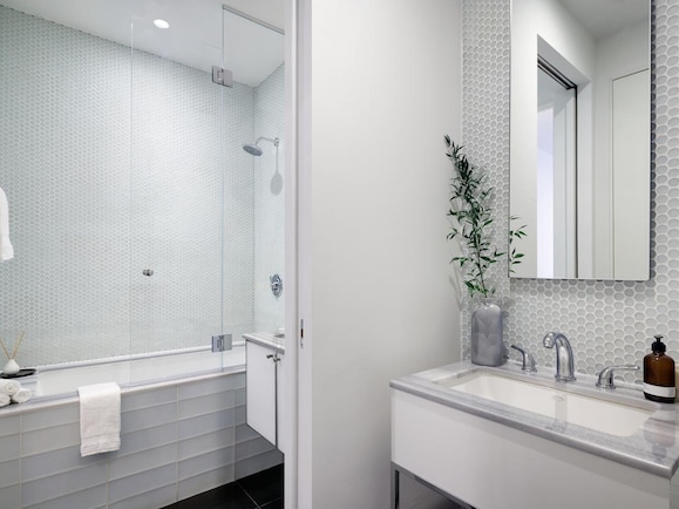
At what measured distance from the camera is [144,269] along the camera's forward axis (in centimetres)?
233

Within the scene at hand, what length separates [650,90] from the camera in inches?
47.4

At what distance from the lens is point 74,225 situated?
2484mm

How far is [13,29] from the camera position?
227cm

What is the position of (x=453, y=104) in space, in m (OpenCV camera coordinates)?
(0.52, -0.68, 1.71)

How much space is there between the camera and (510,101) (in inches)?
61.0

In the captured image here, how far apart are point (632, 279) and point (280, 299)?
166 centimetres

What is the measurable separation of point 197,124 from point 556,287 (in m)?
2.28

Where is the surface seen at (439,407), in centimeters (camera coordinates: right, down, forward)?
(30, 46, 113)

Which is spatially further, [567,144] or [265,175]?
[265,175]

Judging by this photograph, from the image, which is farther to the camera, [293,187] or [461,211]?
[461,211]

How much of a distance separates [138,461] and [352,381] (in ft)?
4.28

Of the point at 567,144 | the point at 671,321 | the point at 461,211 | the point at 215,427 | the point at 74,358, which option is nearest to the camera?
the point at 671,321

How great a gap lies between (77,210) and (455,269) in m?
2.46

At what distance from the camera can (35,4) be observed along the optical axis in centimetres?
221

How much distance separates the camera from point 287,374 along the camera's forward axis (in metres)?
1.31

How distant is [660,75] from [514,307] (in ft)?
2.99

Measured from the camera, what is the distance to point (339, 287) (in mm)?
1303

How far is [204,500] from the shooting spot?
1.94 m

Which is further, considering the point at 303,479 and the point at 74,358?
the point at 74,358

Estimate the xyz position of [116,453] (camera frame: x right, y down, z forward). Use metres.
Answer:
(-1.09, 0.97, 1.79)

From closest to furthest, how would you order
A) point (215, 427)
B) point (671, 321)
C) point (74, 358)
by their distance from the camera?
point (671, 321) → point (215, 427) → point (74, 358)

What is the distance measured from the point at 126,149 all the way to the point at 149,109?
14.9 inches
